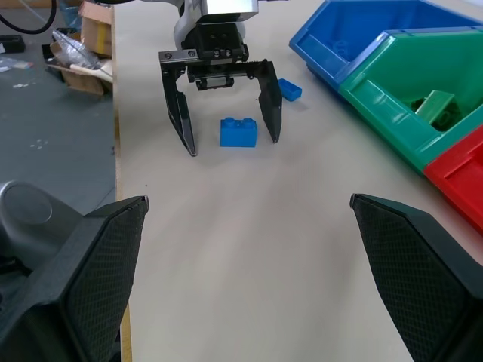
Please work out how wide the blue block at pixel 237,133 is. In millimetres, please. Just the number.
31
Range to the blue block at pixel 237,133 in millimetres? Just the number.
256
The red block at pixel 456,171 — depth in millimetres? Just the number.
204
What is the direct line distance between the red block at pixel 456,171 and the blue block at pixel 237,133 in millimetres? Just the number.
163
